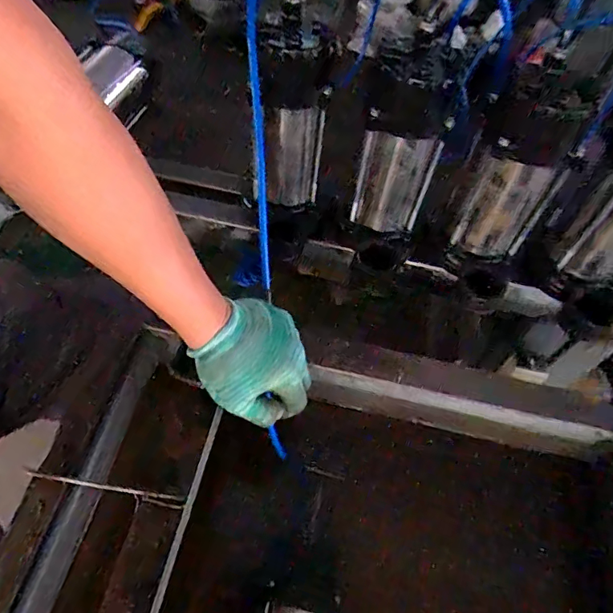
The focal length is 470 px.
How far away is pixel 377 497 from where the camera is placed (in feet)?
1.942

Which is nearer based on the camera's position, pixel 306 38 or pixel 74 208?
pixel 74 208

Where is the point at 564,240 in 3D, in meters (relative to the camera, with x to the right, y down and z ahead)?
(0.299, -0.077, 0.543)

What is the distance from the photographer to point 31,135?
0.271 m

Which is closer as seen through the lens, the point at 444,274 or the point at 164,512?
the point at 164,512

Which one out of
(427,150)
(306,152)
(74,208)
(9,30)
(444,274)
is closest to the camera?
(9,30)

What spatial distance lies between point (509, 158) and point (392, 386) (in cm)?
26.8

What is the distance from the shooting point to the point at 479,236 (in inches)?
21.99

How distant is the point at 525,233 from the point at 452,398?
0.693ft

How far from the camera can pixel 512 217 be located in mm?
529

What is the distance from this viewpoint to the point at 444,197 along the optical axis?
1.743 ft

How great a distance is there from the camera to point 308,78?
0.475 m

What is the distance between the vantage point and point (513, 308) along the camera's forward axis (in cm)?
62.6

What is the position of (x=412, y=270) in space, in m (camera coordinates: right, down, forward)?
(0.141, -0.048, 0.623)

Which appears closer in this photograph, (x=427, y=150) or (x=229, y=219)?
(x=427, y=150)

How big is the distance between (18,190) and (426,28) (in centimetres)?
40.1

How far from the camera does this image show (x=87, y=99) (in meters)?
0.273

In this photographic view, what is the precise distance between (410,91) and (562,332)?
38.6 centimetres

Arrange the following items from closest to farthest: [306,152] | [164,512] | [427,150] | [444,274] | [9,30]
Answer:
[9,30]
[164,512]
[427,150]
[306,152]
[444,274]

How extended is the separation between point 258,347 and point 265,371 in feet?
0.080

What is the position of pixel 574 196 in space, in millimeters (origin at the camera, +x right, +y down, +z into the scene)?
(285, -117, 498)

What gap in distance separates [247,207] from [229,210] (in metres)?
0.027

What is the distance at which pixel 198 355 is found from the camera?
0.431 m
